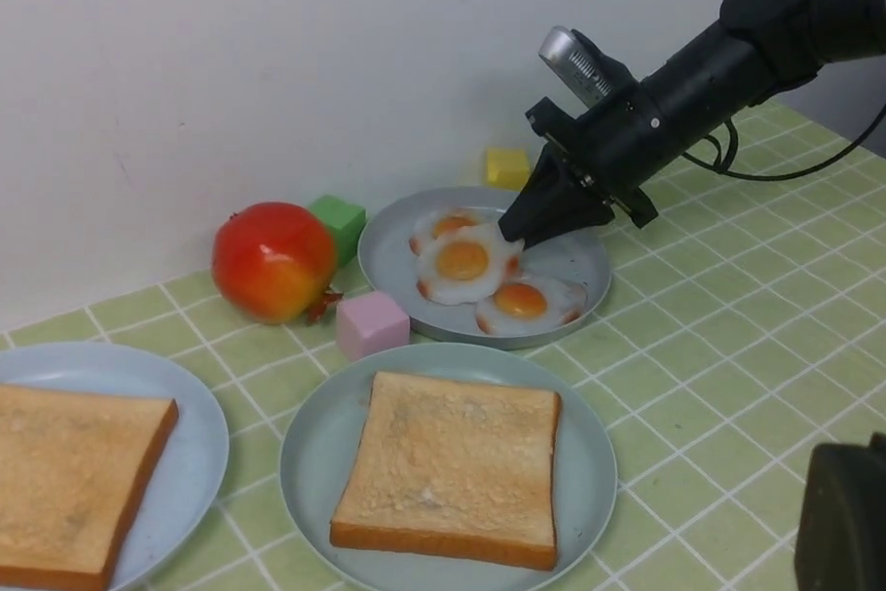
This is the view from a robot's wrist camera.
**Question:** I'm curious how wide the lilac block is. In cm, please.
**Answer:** approx. 4.6 cm

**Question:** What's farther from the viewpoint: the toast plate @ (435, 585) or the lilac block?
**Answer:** the lilac block

